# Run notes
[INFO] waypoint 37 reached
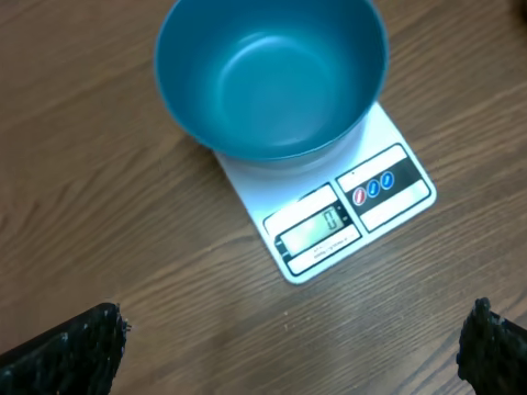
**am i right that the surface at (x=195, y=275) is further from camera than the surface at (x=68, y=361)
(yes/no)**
yes

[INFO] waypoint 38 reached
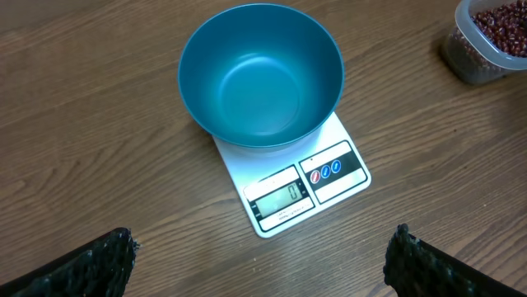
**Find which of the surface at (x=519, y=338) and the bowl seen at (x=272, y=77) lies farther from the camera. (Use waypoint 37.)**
bowl seen at (x=272, y=77)

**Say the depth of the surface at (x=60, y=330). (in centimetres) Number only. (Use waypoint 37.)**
7.9

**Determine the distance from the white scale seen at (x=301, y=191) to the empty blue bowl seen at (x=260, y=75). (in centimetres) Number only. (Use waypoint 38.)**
15.3

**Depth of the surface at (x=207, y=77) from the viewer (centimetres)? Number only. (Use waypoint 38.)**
31.4

